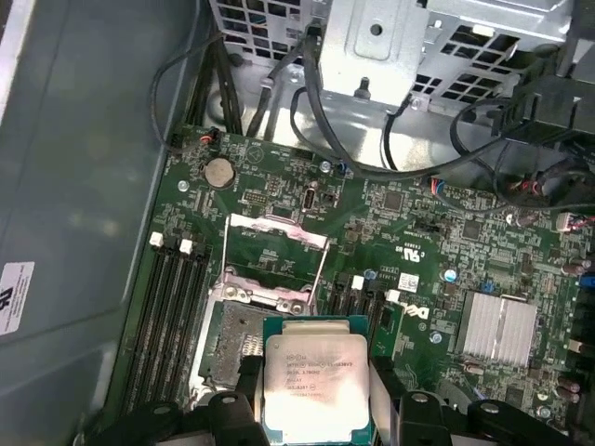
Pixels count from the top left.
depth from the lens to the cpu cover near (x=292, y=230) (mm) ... 255
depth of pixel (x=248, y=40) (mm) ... 253
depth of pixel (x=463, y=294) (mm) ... 255
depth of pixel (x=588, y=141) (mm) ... 194
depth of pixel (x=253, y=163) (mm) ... 261
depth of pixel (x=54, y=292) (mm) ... 173
